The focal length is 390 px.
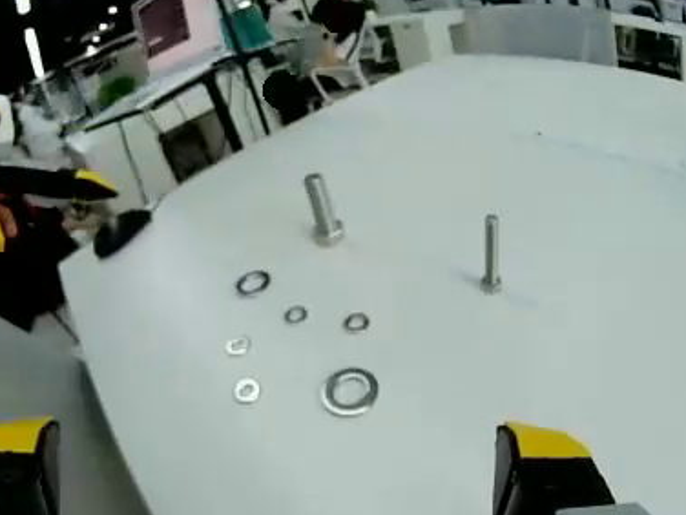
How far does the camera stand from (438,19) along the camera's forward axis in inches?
112.58

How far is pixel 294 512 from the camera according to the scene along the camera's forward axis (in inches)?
6.78

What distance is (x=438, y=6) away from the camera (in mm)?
3219

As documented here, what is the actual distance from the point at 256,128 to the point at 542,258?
2.30m

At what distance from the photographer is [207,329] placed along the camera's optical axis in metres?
0.31

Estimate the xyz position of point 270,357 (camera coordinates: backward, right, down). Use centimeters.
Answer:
(-26.8, -5.0, 7.1)

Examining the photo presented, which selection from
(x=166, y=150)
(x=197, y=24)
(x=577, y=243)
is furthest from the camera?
(x=166, y=150)

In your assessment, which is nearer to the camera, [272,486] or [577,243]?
[272,486]

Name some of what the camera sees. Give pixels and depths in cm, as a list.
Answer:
- large washer [349, 389]: 23.4 cm

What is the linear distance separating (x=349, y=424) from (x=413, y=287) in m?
0.12

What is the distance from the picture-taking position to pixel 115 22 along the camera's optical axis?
337.6 centimetres

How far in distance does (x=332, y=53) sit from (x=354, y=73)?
0.19m

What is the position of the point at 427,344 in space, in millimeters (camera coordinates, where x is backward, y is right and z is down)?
(-251, 58, 57)

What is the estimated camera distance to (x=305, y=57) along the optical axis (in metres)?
2.36

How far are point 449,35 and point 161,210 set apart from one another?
338.5 centimetres

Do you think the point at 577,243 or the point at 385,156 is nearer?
the point at 577,243

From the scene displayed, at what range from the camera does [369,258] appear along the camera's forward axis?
33.9 centimetres

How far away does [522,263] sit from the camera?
0.29 meters
